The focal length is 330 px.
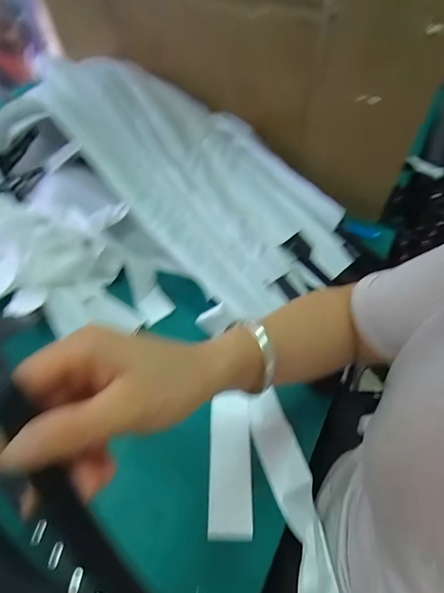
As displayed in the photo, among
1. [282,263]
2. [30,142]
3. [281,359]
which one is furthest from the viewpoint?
[30,142]

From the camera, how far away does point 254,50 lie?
1.431 ft

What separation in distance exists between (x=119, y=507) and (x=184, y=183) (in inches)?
17.37

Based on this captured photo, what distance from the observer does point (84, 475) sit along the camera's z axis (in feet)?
0.571

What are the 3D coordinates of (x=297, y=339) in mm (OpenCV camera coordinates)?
(72, 41, 315)

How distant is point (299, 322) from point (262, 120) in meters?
0.444

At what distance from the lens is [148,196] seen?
52.0 centimetres

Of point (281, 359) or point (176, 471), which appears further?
point (176, 471)

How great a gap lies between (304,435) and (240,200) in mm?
352

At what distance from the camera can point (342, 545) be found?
0.350 m

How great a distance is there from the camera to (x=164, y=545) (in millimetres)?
327

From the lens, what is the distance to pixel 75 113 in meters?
0.519

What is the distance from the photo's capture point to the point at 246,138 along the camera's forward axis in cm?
53.8

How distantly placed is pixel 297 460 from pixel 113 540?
0.208 metres

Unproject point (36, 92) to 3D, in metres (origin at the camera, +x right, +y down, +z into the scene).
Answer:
(-0.294, -0.323, 0.523)

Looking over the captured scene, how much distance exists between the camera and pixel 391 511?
24.0 centimetres

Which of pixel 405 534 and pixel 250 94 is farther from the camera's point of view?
pixel 250 94

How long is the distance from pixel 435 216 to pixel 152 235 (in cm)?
75.9

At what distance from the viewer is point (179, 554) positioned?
0.324 m

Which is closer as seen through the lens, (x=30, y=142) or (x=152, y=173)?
(x=152, y=173)

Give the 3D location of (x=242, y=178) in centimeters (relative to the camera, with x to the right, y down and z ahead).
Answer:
(3.3, -18.6, 52.2)

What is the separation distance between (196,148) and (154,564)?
54.4 cm

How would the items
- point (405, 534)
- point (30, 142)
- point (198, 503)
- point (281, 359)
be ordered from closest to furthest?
1. point (405, 534)
2. point (281, 359)
3. point (198, 503)
4. point (30, 142)
